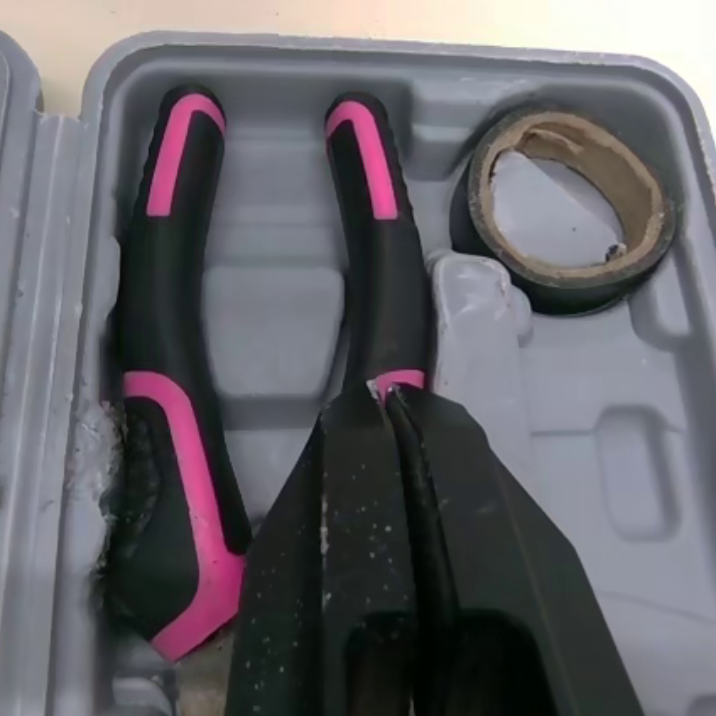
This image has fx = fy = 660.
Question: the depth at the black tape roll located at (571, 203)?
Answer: Around 13.2 centimeters.

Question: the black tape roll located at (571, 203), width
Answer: Maybe 3.9 centimeters.

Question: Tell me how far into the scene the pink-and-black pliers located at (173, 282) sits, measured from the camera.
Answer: Depth: 10.9 centimeters.

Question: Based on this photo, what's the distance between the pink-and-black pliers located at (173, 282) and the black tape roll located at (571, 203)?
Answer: It comes to 8.0 centimeters.

